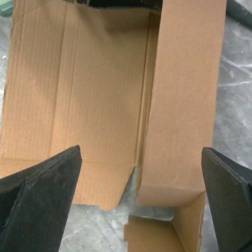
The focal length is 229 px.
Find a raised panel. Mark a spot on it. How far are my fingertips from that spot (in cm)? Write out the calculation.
Where the fingertips would meet: at (141, 153), depth ≈ 14.9 cm
Raised panel: at (183, 104), depth ≈ 16.5 cm
Forward = object depth - fingertip depth = 16.5 - 14.9 = 1.6 cm
Right of the fingertips ≈ 3.0 cm
Down from the fingertips ≈ -3.3 cm
Straight-line distance = √(forward² + right² + down²) = √(1.6² + 3.0² + (-3.3)²) = 4.7 cm
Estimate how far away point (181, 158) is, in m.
0.163
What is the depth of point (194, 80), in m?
0.166
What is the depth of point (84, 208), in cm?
24.3
